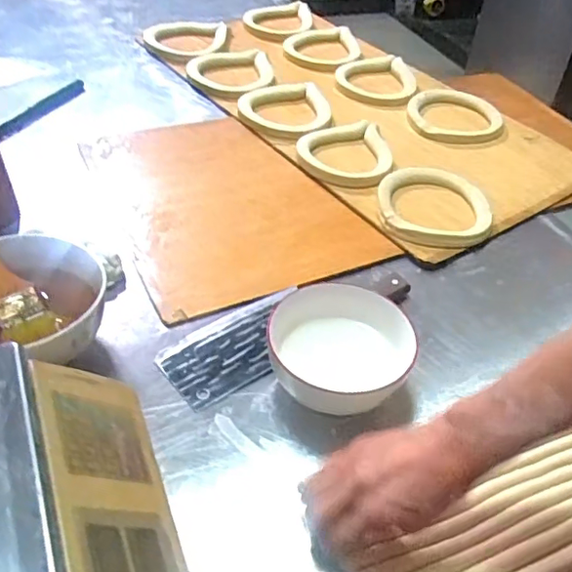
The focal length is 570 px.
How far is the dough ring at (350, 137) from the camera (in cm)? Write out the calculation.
Edge pixels: (296, 155), (392, 155)
Physical size: about 14.2 cm
Size in pixels = 392 - 296 = 96 px
Depth = focal length * physical size / size in pixels = 570 * 14.2 / 96 = 84.3 cm
